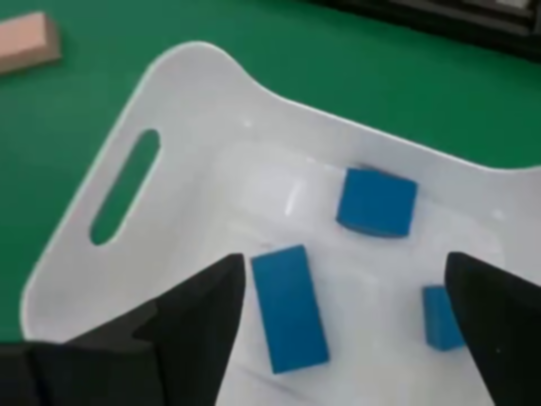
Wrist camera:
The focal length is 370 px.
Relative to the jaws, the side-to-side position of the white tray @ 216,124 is 6.2 centimetres to the left.
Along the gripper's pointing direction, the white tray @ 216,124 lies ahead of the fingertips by 11.1 centimetres.
